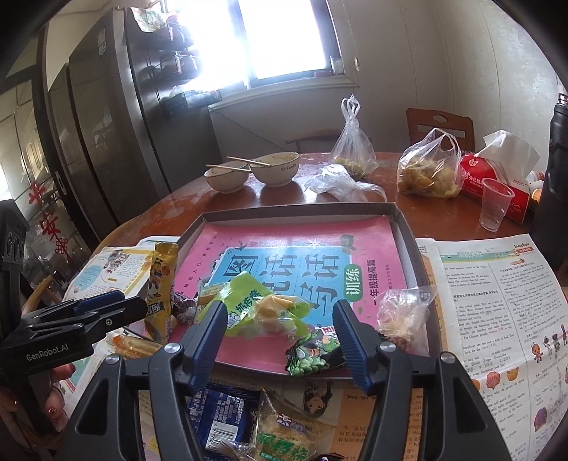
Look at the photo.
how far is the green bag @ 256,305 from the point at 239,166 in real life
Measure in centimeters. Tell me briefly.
Somewhere around 42.4 centimetres.
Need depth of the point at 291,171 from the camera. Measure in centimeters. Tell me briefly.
The depth is 44.7 centimetres.
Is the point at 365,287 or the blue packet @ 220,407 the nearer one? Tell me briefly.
Going with the blue packet @ 220,407.
